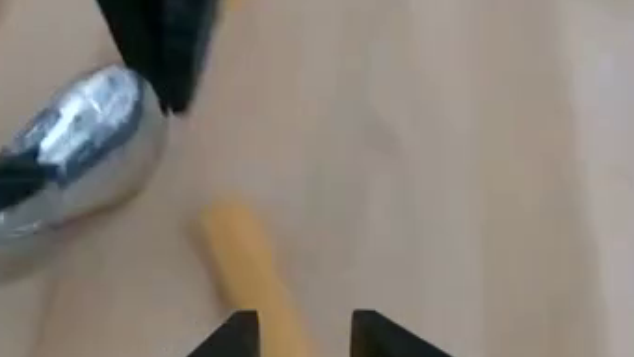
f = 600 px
I want to know how far pixel (573, 38) is from the camera. Round it. -> roughly 0.30 m
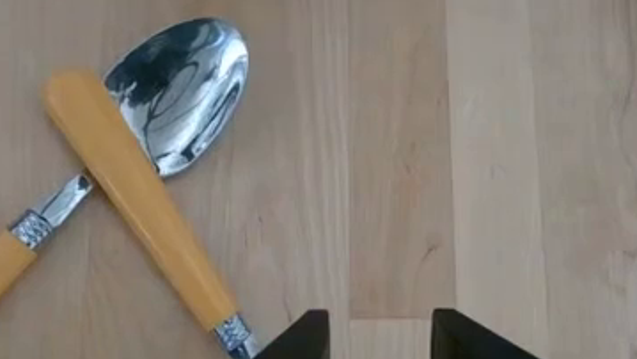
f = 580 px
I want to know how far pixel (220, 75) is from the camera. Round it. -> roughly 0.19 m
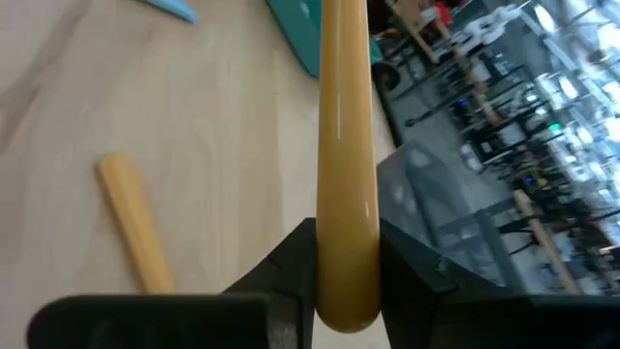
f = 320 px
I want to know how far pixel (173, 207) is from the camera. Round it. -> roughly 0.21 m
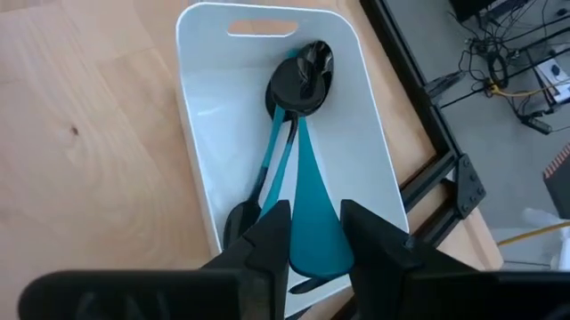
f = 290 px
I want to know how far pixel (521, 181) is from the camera. Round it. -> roughly 2.00 m
